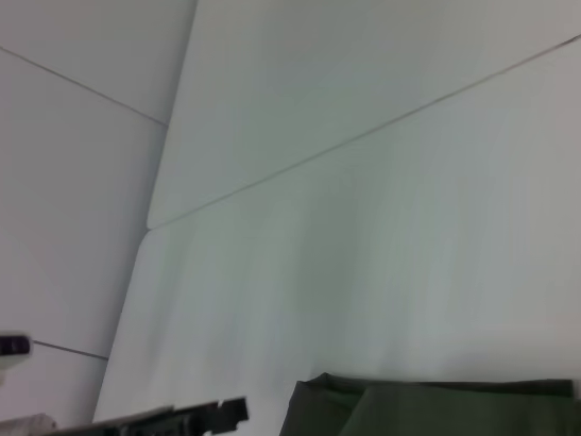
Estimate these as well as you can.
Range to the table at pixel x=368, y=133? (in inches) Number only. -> 22.9
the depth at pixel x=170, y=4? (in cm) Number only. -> 115.9
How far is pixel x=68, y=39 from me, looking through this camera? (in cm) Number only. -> 103.5
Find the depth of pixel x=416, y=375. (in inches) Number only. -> 17.1
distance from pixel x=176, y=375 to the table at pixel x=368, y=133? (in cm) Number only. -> 37.2
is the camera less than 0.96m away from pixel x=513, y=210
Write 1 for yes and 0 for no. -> 1
